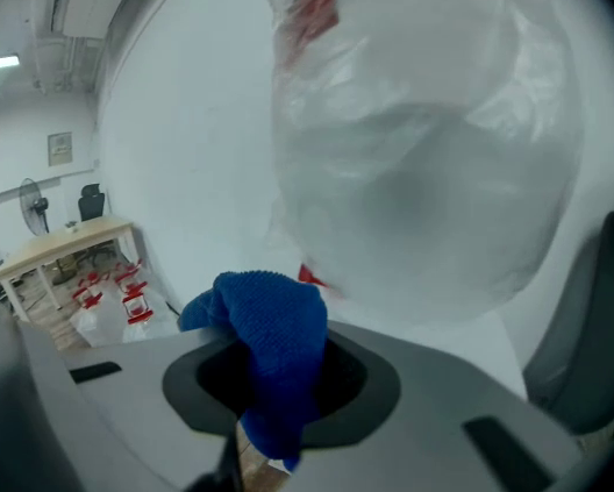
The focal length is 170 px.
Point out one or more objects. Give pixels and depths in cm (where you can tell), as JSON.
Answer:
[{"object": "cloth", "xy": [270, 335], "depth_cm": 6.8}, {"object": "wrap", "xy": [311, 7]}]

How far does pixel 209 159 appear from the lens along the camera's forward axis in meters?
0.394

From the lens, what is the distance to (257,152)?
0.329 m

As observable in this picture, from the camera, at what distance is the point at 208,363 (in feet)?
0.187

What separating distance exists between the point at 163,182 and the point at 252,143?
1.652 ft

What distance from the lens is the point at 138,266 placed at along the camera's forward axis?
32.28 inches

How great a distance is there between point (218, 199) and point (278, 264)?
0.790 feet

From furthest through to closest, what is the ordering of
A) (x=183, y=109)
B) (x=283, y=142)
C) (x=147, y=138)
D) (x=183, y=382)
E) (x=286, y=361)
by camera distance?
(x=147, y=138)
(x=183, y=109)
(x=283, y=142)
(x=286, y=361)
(x=183, y=382)

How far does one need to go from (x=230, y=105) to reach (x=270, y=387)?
487 millimetres

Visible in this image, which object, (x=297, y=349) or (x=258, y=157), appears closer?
(x=297, y=349)

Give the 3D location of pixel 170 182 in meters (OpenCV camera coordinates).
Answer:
(-0.502, -0.234, 0.510)

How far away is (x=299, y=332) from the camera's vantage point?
7.2 cm

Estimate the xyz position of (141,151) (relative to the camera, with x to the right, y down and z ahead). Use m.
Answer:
(-0.815, -0.464, 0.575)

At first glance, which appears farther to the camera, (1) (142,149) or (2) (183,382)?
(1) (142,149)

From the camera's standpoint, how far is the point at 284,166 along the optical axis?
31.4 centimetres

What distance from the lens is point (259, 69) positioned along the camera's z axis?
10.06 inches

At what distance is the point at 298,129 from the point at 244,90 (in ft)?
0.587

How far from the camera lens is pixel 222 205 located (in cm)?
42.1
